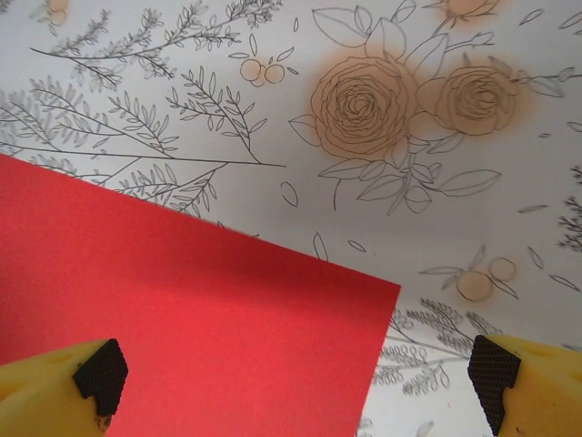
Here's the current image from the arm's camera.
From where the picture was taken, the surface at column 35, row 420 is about 6 cm away.
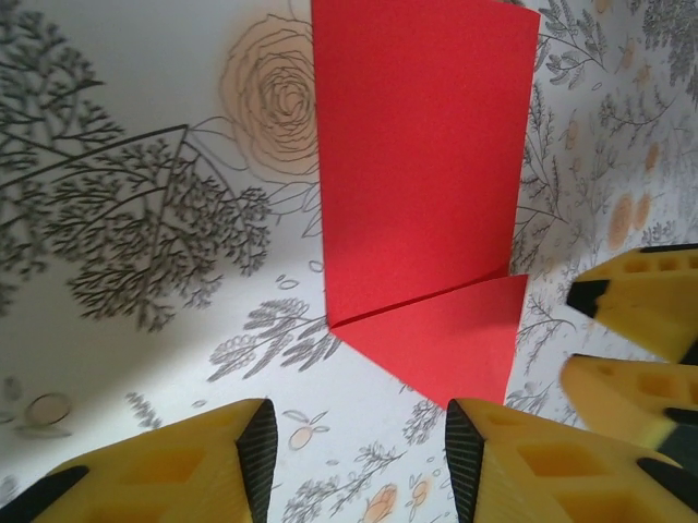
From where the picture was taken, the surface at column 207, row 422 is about 8 cm away.
